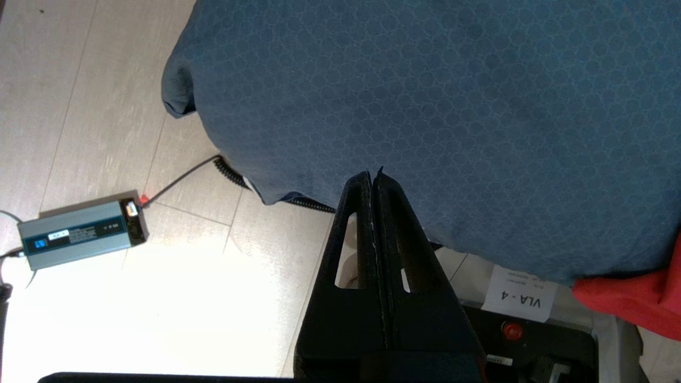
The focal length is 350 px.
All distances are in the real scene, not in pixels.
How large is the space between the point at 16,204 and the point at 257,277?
560 mm

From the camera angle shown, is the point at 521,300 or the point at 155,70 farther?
the point at 155,70

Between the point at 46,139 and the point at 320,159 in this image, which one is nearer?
the point at 320,159

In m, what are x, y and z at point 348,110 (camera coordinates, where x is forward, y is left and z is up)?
(0.184, -0.004, 0.046)

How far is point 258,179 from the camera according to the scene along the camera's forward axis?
28.2 cm

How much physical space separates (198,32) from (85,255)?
2.431 feet

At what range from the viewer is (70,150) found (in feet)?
2.47

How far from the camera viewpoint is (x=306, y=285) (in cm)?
78.8

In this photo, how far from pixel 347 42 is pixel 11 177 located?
940mm

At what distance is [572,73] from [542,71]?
0.044ft

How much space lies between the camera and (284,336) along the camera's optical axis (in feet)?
2.60

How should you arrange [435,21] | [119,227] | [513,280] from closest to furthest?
[435,21] → [513,280] → [119,227]

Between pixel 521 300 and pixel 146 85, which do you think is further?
pixel 146 85

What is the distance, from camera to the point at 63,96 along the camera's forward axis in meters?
0.74

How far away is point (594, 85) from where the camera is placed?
16.4 centimetres

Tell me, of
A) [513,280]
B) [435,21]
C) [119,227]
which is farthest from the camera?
[119,227]

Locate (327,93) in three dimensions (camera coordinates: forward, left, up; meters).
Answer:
(0.182, 0.008, 0.055)

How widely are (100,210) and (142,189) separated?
92 mm

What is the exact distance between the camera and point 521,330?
0.53 m

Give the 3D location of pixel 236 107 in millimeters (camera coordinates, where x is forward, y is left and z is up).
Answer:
(207, 63, 54)

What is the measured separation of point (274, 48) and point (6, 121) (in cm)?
90.3

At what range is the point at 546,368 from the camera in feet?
1.83

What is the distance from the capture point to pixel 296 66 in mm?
179
